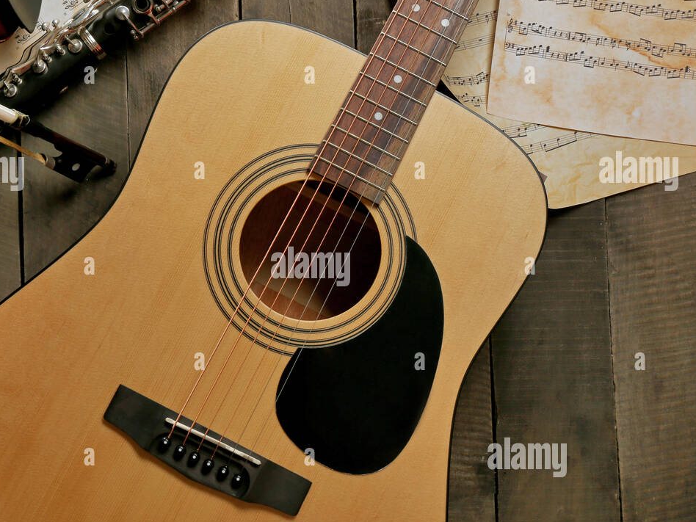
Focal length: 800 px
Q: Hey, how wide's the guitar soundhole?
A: 104 mm.
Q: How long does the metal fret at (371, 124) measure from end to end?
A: 53 mm.
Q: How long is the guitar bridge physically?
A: 145 mm.
